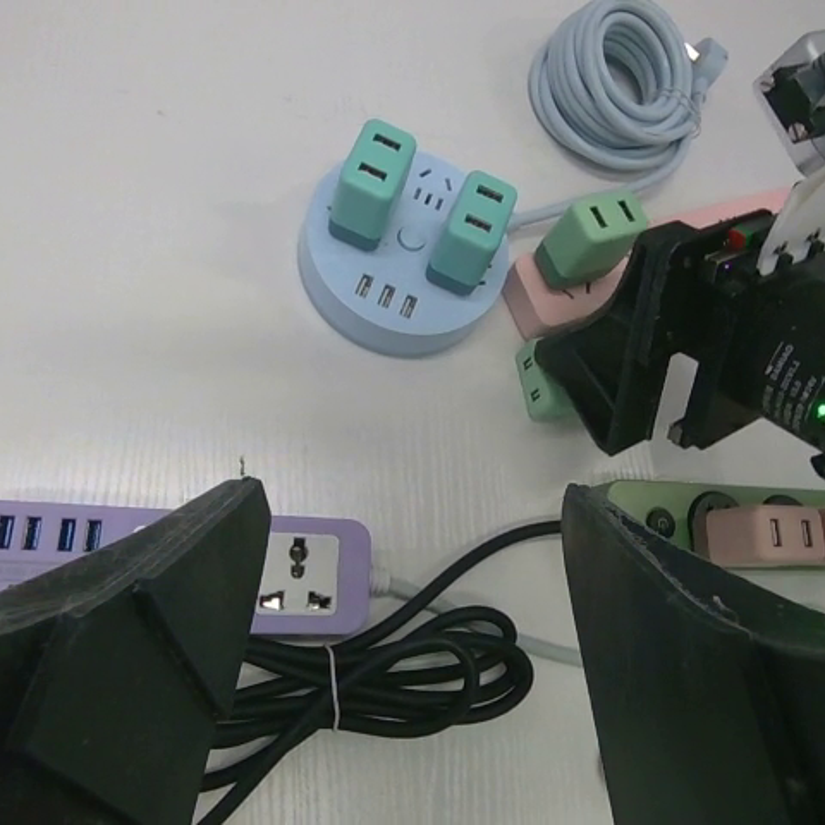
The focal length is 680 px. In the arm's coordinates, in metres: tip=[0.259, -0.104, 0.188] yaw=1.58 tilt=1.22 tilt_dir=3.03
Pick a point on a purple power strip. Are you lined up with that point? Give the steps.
Purple power strip: pixel (306, 576)
Spot straight below the gripper: (321, 559)
Gap right in the image ≈ -0.005 m
Gap up in the image ≈ -0.007 m
Image right, in the arm's axes = (cos(yaw), sin(yaw)) = (cos(1.58), sin(1.58)) = (-0.009, 1.000)
Image up, in the arm's axes = (-sin(yaw), cos(yaw)) = (-1.000, -0.009)
Move = gap right × image right + gap up × image up = -0.005 × (-0.009, 1.000) + (-0.007) × (-1.000, -0.009) = (0.007, -0.005) m
Goal = tip + move = (0.259, -0.104) + (0.007, -0.005) = (0.266, -0.109) m
Distance to move = √(0.007² + (-0.005)²) = 0.009 m
Lined up (within 0.02 m)? 0.009 < 0.02, so yes
